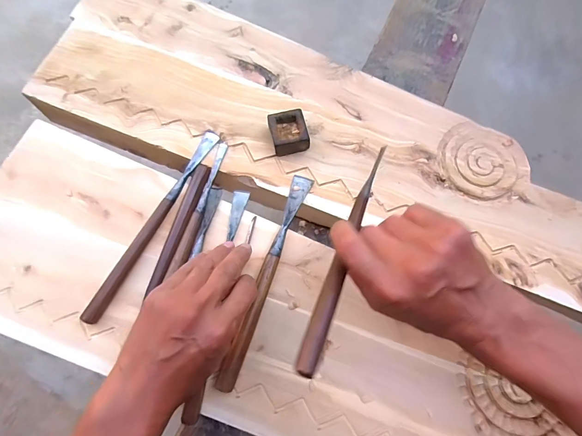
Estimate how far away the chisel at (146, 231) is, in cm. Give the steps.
Edges: (215, 133), (86, 322)
Physical span ≈ 27.5 cm
Apparent span = sqrt((215 - 86)^2 + (322 - 133)^2) = 229 px
Focal length ≈ 320 px
Distance from the camera = focal length * physical span / apparent span = 320 * 27.5 / 229 = 38.4 cm
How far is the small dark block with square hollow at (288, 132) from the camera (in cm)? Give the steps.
Edges: (284, 111), (294, 153)
Physical span ≈ 5.5 cm
Apparent span = sqrt((294 - 284)^2 + (153 - 111)^2) = 43 px
Distance from the camera = focal length * physical span / apparent span = 320 * 5.5 / 43 = 40.9 cm
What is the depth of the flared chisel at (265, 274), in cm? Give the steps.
Edges: (305, 177), (221, 391)
Physical span ≈ 25.8 cm
Apparent span = sqrt((305 - 221)^2 + (391 - 177)^2) = 230 px
Distance from the camera = focal length * physical span / apparent span = 320 * 25.8 / 230 = 35.9 cm
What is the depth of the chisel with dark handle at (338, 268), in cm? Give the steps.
Edges: (380, 148), (304, 376)
Physical span ≈ 21.8 cm
Apparent span = sqrt((380 - 304)^2 + (376 - 148)^2) = 240 px
Distance from the camera = focal length * physical span / apparent span = 320 * 21.8 / 240 = 29.1 cm
